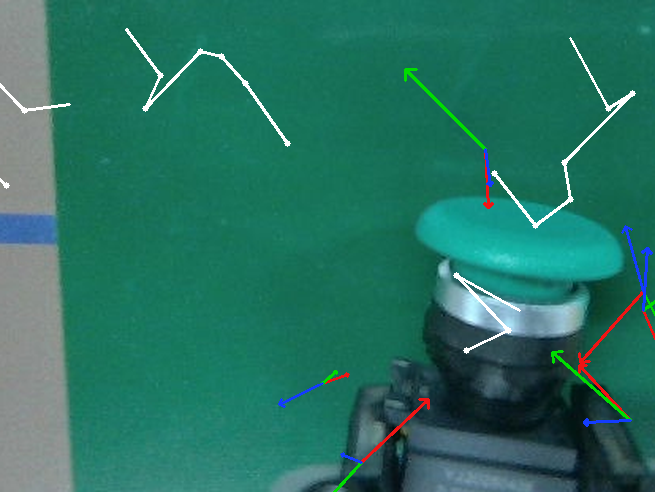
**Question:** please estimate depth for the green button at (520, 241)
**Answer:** 14.1 centimeters.

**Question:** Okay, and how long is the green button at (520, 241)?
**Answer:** 4.1 centimeters.

